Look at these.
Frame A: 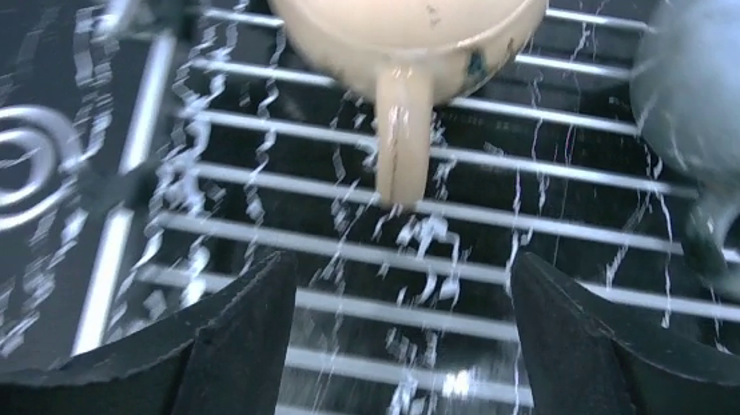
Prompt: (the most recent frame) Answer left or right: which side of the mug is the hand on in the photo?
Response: left

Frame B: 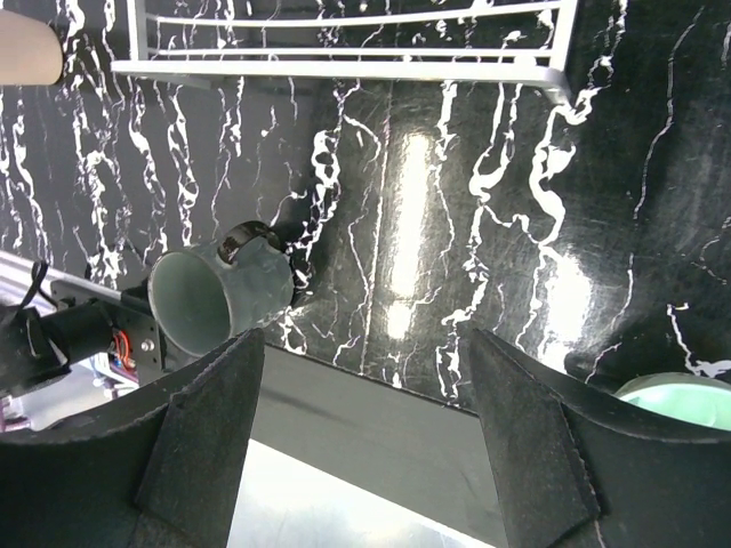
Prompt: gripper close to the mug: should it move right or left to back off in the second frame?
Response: right

